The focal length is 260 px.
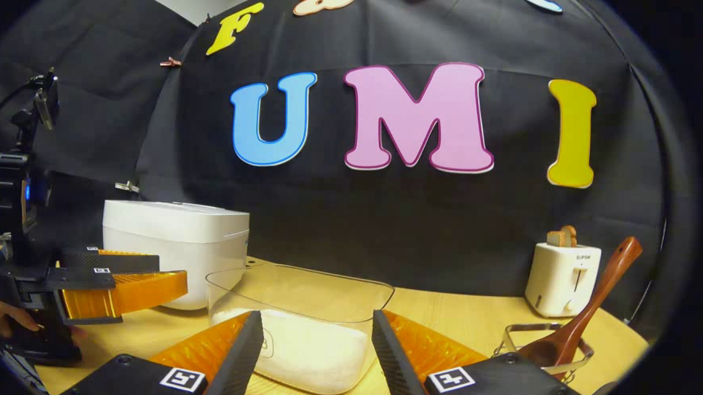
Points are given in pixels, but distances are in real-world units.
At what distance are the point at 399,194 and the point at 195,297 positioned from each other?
0.495 m

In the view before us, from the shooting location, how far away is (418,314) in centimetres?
45.3

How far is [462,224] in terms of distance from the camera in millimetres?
566

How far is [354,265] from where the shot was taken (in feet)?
2.174

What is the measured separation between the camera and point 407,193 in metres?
0.598

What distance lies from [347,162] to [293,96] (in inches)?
10.80

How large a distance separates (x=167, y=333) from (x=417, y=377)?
35.7cm

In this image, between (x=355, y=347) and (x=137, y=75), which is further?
(x=137, y=75)

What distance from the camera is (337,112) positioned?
24.83 inches

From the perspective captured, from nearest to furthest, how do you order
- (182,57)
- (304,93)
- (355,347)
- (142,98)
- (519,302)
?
1. (355,347)
2. (519,302)
3. (304,93)
4. (142,98)
5. (182,57)

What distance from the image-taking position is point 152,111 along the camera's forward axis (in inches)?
31.82

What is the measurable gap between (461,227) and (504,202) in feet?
0.412

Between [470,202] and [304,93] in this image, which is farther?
[304,93]

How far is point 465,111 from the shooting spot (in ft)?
1.737

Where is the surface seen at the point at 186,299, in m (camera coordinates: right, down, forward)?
(-0.252, 0.184, 0.311)

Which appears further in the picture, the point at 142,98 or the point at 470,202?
the point at 142,98

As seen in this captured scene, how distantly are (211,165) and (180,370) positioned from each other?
83.8 centimetres

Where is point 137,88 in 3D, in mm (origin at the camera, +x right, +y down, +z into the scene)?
(-876, -546, 707)

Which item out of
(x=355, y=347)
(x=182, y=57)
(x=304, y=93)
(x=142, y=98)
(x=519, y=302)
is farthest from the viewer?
(x=182, y=57)

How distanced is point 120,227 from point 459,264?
709mm

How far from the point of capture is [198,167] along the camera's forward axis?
0.784m

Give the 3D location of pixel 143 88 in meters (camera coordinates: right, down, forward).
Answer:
(-0.865, -0.555, 0.739)

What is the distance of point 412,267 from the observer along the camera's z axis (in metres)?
0.615
